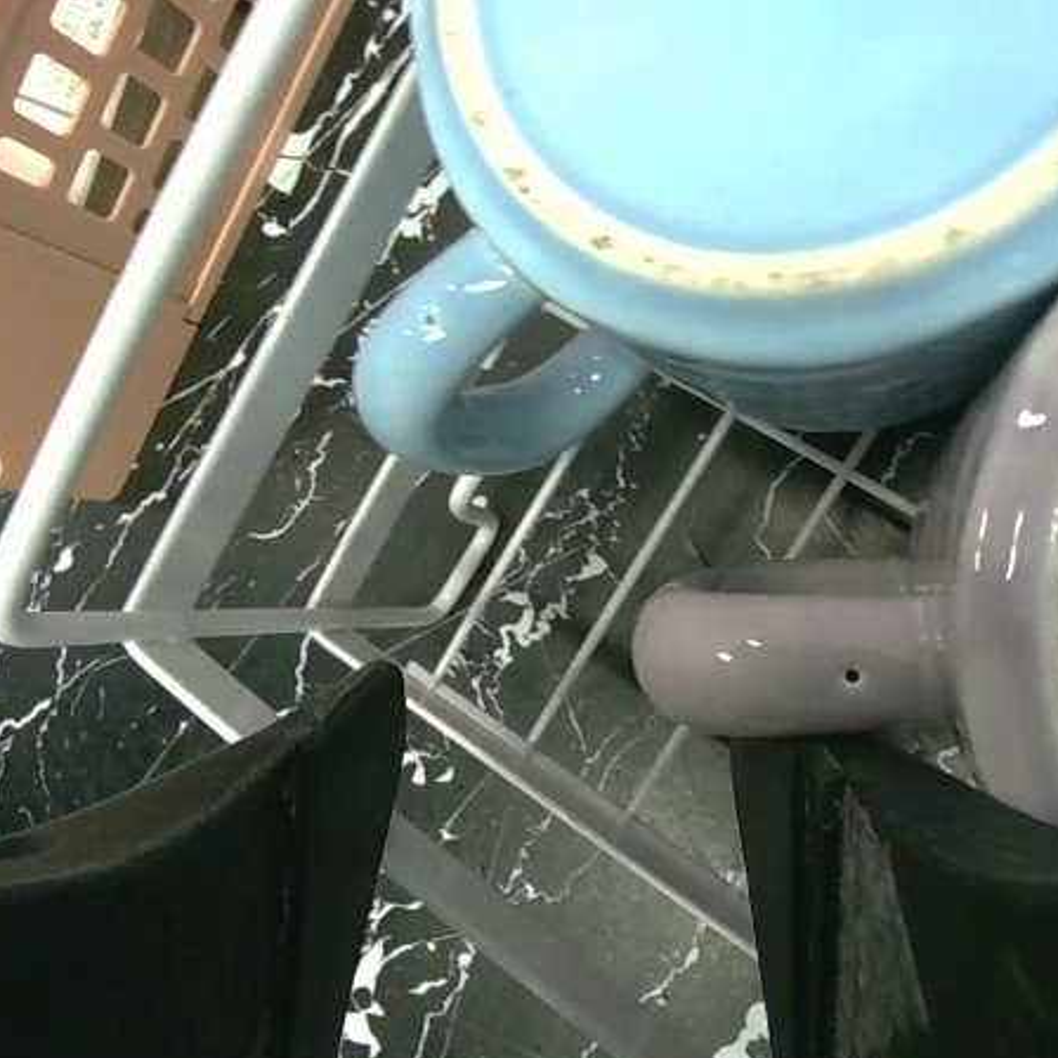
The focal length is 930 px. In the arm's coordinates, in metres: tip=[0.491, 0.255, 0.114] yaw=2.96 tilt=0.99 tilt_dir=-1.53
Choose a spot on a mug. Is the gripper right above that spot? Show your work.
Mug: at (818, 211)
Where the gripper would land: (689, 664)
Offset right in the picture: about 0.043 m
Offset up in the picture: about 0.054 m
Picture right, in the arm's axes = (cos(yaw), sin(yaw)) = (cos(2.96), sin(2.96)) = (-0.984, 0.181)
Picture up, in the arm's axes = (-sin(yaw), cos(yaw)) = (-0.181, -0.984)
Move = offset right * picture right + offset up * picture up = 0.043 * (-0.984, 0.181) + 0.054 * (-0.181, -0.984) = (-0.052, -0.045) m
Goal = tip + move = (0.491, 0.255) + (-0.052, -0.045) = (0.439, 0.210) m
Length of the move = sqrt((-0.052)^2 + (-0.045)^2) = 0.069 m
Lined up (within 0.02 m)? 0.069 >= 0.02, so no
